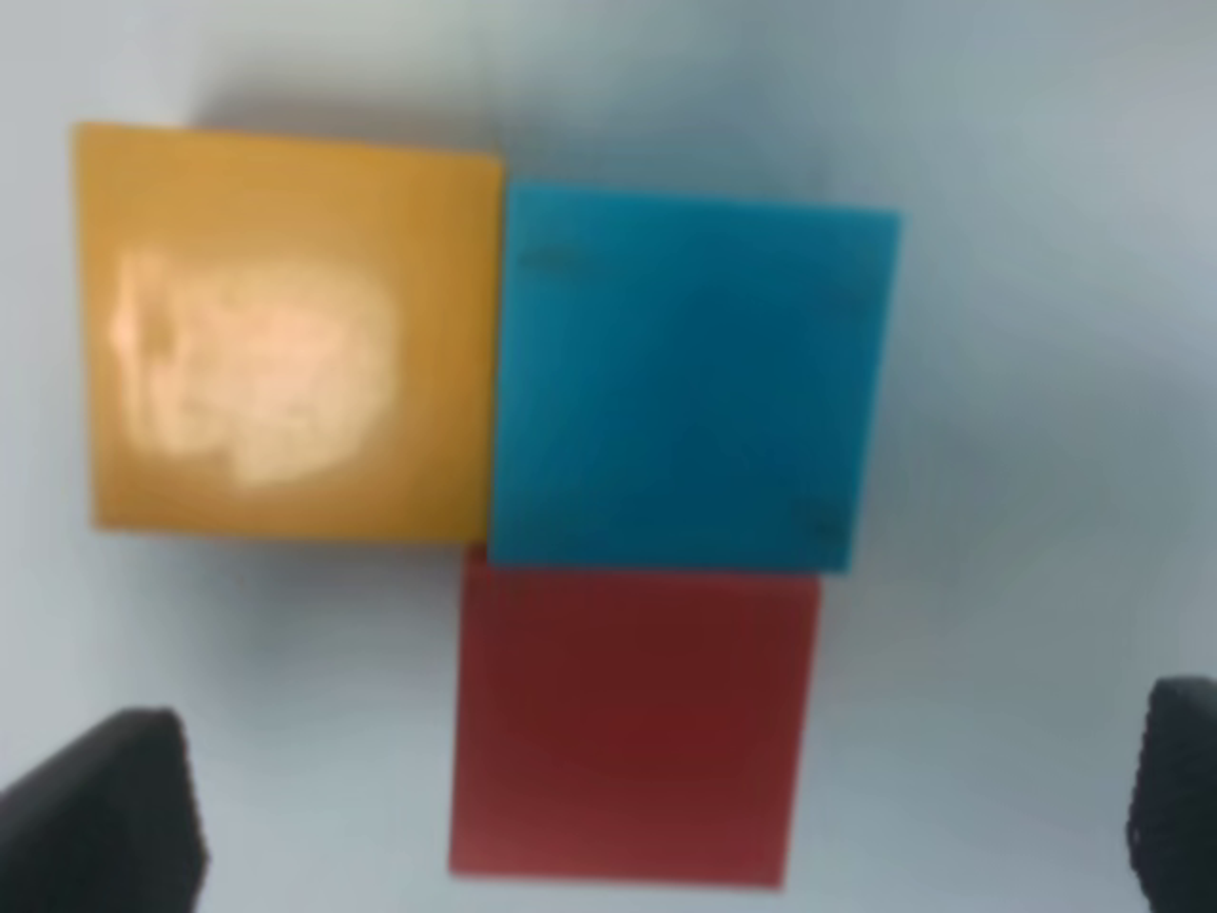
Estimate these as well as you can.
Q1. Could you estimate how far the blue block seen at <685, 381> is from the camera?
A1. 122 mm from the camera.

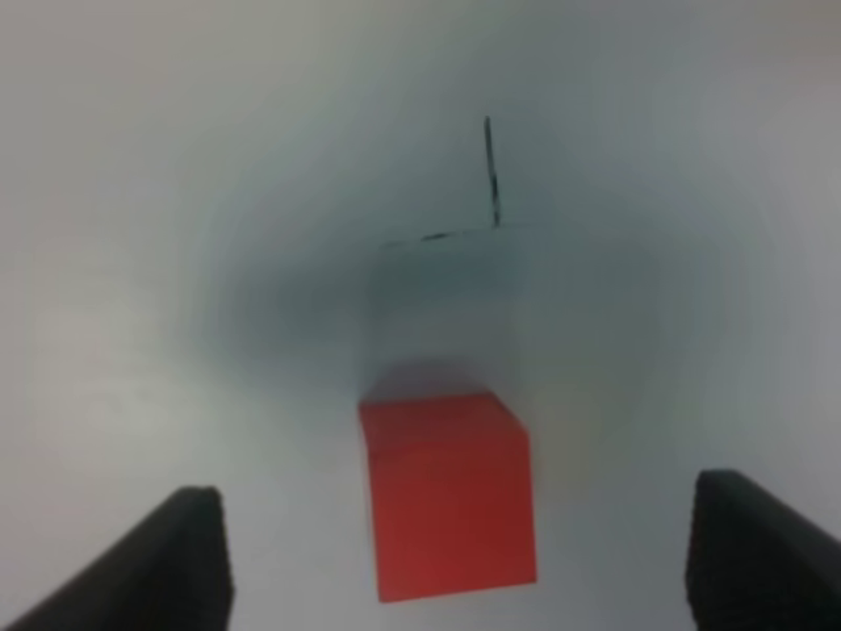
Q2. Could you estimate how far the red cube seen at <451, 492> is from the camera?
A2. 195 mm from the camera.

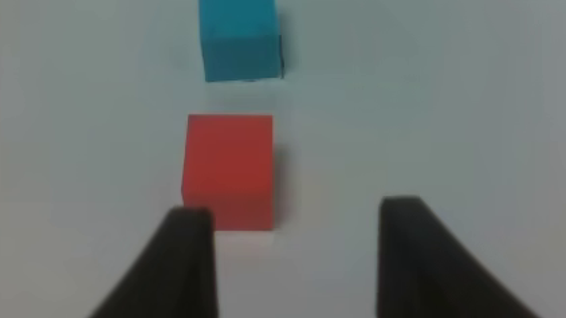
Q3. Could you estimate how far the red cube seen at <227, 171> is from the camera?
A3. 366 mm from the camera.

